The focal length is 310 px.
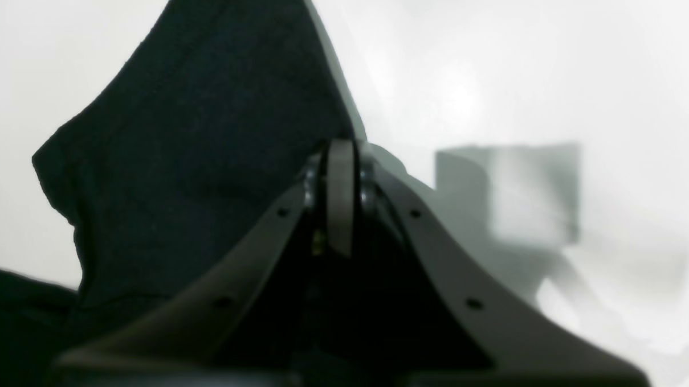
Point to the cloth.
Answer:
(210, 145)

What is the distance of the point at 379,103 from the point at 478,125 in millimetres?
45

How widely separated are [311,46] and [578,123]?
0.377 feet

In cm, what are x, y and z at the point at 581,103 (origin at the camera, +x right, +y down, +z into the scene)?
(9.4, -3.6, 12.2)

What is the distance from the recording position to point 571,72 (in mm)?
121

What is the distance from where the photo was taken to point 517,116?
130mm

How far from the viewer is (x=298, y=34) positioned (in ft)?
0.448

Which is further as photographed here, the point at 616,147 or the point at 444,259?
the point at 616,147

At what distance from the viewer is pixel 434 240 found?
0.244 feet

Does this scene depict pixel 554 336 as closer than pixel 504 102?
Yes

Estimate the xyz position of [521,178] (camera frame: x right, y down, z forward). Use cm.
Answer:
(7.6, -0.7, 13.3)

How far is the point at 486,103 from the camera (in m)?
0.132

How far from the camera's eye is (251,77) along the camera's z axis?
0.141 m

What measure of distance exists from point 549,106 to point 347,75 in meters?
0.085

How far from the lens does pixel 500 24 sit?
0.414ft

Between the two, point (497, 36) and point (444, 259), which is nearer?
point (444, 259)

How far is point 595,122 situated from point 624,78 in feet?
0.060

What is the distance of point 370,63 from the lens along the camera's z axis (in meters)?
0.145
